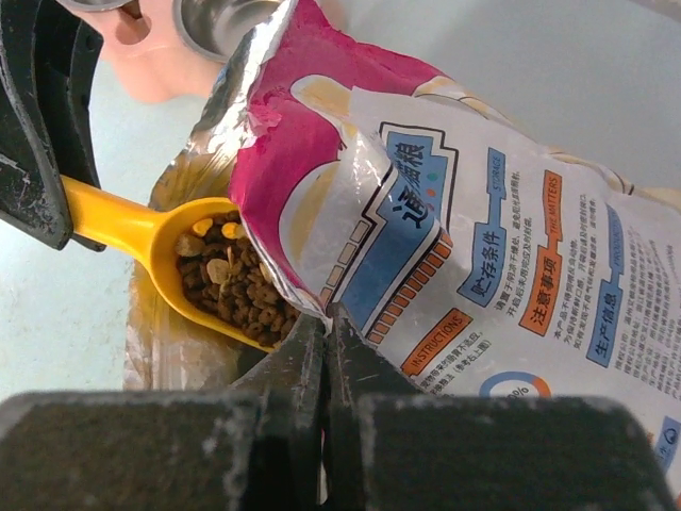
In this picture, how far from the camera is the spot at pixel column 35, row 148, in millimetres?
195 millimetres
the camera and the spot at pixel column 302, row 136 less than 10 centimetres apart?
no
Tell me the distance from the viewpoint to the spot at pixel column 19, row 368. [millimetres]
387 millimetres
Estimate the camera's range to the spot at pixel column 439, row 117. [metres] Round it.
0.17 metres
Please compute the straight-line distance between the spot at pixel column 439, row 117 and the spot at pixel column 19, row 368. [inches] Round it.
16 inches
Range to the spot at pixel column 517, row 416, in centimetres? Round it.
3 centimetres
